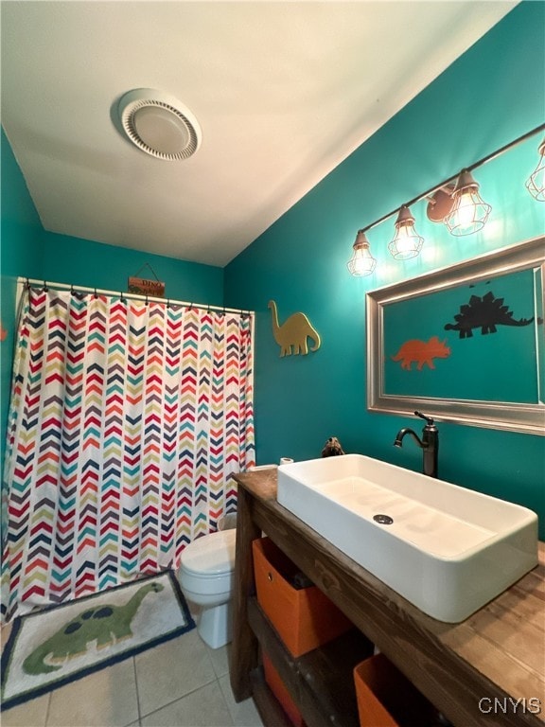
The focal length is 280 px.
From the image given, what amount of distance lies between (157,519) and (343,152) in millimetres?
2428

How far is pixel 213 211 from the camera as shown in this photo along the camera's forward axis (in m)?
1.92

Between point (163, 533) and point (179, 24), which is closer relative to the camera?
point (179, 24)

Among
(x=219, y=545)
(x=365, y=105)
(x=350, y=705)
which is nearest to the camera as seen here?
(x=350, y=705)

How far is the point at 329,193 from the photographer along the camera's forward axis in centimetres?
154

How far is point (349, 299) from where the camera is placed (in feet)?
4.59

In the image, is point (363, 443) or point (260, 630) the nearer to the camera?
point (260, 630)

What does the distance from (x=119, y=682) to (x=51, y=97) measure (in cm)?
246

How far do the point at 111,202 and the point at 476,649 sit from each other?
2.47m

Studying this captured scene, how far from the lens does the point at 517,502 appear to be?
824 mm

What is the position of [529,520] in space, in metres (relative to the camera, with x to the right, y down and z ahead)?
(0.58, 0.35, 0.63)

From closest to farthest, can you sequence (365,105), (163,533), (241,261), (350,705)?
1. (350,705)
2. (365,105)
3. (163,533)
4. (241,261)

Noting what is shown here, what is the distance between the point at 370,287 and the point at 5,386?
1.90 m

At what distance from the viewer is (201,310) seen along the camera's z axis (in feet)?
6.80

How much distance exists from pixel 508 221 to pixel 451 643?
1.07 m

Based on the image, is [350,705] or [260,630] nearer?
[350,705]

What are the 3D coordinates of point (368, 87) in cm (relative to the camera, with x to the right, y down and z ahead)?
(38, -108, 110)

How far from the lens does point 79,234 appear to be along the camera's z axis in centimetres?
226

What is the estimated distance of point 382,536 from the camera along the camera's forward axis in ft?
1.94

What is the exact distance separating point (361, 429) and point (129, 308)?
1603mm

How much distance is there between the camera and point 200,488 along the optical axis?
202 cm

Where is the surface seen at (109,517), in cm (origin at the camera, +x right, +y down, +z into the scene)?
(-102, 96, 174)

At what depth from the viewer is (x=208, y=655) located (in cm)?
132
